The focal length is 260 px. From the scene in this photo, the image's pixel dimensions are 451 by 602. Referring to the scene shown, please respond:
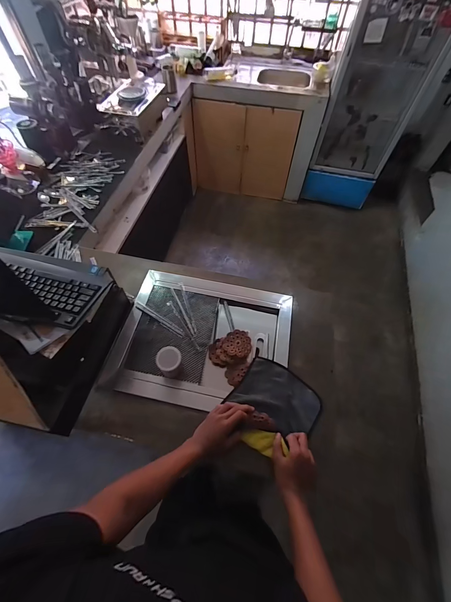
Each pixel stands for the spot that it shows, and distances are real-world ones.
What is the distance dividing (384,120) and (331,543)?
9.353 feet

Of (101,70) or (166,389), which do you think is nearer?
(166,389)

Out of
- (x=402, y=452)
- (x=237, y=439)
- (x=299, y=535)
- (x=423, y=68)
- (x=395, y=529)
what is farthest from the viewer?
(x=423, y=68)

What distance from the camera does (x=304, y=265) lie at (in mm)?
2202

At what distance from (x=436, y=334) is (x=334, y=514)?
130.7 centimetres

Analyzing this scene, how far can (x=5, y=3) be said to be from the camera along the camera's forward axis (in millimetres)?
1450

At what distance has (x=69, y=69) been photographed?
143.9 centimetres

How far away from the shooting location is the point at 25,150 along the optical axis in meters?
1.16

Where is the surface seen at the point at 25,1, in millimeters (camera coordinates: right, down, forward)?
(-1288, -1924, 1666)

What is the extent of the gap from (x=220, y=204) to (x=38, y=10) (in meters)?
1.73

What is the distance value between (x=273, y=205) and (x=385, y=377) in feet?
5.77

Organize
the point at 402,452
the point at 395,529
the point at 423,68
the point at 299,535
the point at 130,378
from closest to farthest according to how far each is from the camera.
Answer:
the point at 299,535 < the point at 130,378 < the point at 395,529 < the point at 402,452 < the point at 423,68

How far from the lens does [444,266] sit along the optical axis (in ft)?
6.09

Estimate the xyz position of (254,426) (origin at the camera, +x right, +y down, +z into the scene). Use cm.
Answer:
(7.8, 33.5, 69.0)

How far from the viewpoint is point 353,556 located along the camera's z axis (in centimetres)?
124.9

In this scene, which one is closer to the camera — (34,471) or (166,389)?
(166,389)

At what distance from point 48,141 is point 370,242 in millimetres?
2274

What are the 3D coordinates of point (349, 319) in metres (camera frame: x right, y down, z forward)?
(0.875, 0.130, 1.826)

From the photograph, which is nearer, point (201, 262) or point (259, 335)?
point (259, 335)

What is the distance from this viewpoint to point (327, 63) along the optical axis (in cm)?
205.6

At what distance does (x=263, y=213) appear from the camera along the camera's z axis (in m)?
2.43

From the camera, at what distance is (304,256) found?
2228 millimetres

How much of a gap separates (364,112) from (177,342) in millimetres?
2415
